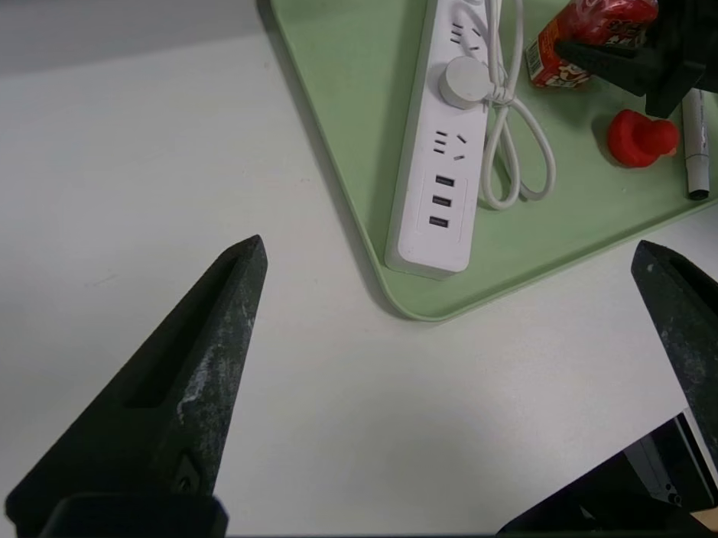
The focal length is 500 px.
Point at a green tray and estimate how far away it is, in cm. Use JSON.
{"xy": [350, 34], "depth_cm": 34.8}
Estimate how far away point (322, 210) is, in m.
0.323
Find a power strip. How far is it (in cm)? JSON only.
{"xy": [435, 198], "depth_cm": 31.2}
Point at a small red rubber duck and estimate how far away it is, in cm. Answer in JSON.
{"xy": [643, 138], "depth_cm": 38.2}
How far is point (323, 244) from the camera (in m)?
0.319
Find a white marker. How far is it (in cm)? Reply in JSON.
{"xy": [693, 111], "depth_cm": 42.7}
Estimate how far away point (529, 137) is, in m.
0.380
